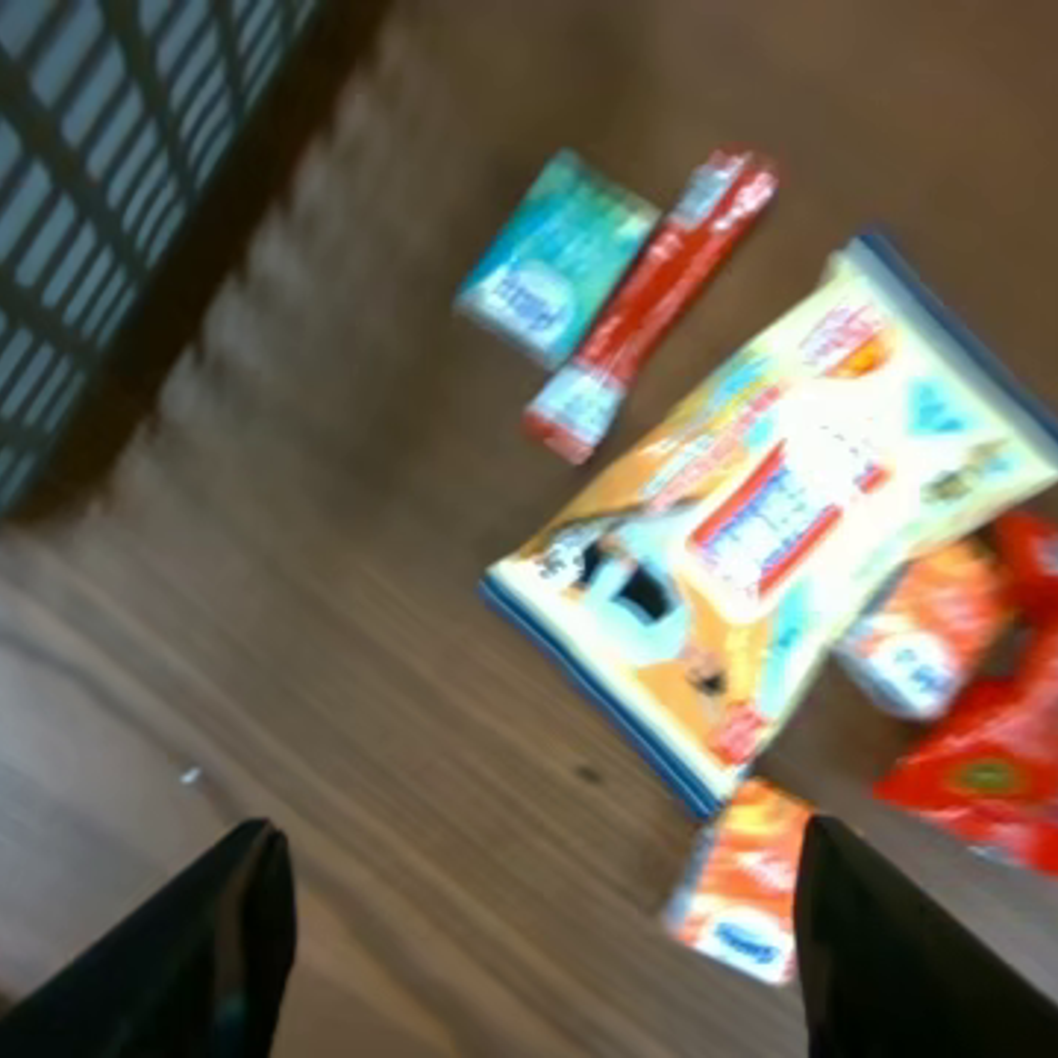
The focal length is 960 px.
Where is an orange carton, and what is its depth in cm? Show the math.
Pixel: (730, 909)
Edge pixels: (722, 959), (794, 801)
Apparent size = sqrt((794 - 722)^2 + (959 - 801)^2) = 174 px
True size: about 7.1 cm
Distance = focal length * true size / apparent size = 960 * 7.1 / 174 = 39.2 cm
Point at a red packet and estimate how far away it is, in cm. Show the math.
Pixel: (736, 180)
Edge pixels: (549, 444), (755, 158)
Apparent size = sqrt((755 - 549)^2 + (444 - 158)^2) = 352 px
True size: about 16.5 cm
Distance = focal length * true size / apparent size = 960 * 16.5 / 352 = 45.0 cm
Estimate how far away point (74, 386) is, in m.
0.348
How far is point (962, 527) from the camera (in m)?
0.394
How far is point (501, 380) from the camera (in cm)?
41.8
